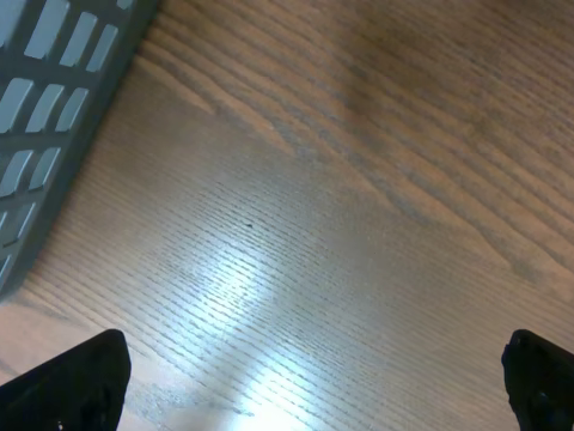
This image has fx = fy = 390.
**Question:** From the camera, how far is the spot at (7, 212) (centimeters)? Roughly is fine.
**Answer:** That's 21 centimeters.

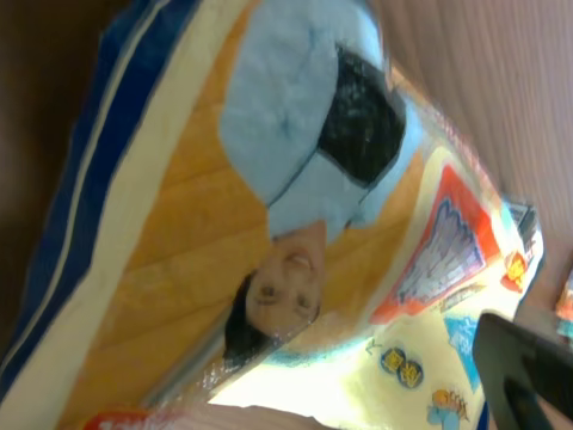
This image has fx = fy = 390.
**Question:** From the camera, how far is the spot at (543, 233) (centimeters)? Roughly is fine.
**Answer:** That's 33 centimeters.

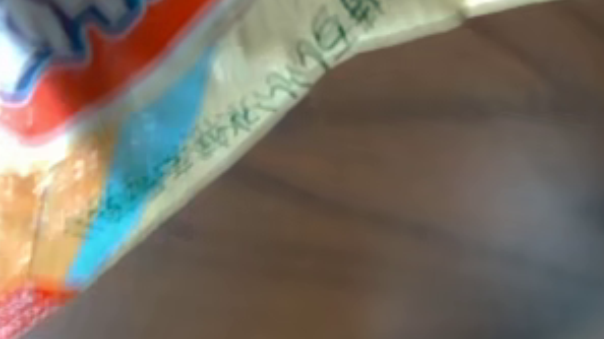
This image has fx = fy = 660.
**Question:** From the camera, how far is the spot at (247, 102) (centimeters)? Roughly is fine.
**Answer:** That's 11 centimeters.

